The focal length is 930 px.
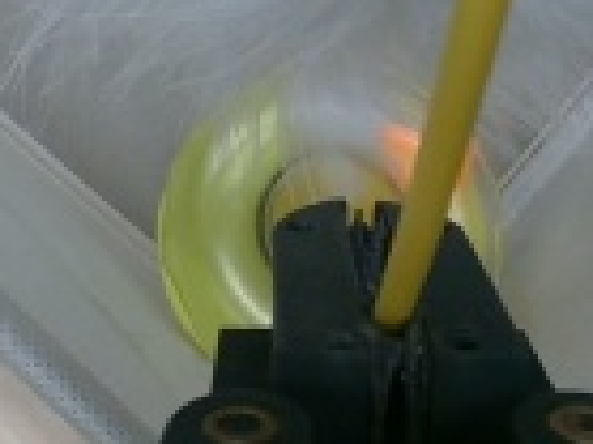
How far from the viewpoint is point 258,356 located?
0.327ft

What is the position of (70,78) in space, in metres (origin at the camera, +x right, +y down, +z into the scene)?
(-0.075, -0.047, 0.305)

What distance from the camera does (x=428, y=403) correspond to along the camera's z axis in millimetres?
84

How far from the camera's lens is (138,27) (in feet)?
0.995

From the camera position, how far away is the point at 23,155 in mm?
300

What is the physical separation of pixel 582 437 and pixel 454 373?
0.041 ft

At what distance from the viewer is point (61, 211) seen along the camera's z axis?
0.285 metres

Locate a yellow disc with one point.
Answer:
[219,236]

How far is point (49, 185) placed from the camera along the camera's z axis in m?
0.293

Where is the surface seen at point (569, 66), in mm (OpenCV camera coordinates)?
(89, -51, 306)

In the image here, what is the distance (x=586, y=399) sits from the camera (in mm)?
80

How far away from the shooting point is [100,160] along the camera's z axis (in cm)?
30.6
